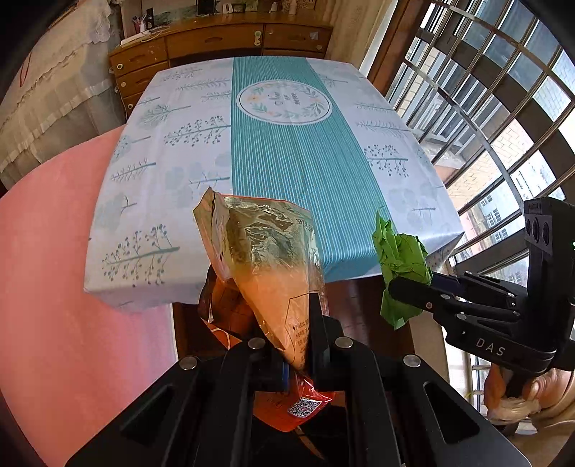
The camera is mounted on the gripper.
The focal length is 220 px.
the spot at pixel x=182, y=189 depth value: 28.5 cm.
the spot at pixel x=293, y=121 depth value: 37.4 cm.
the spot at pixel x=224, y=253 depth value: 10.4 cm.
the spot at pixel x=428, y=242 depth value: 33.2 cm.
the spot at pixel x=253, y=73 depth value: 44.5 cm.
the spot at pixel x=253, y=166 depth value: 31.7 cm.
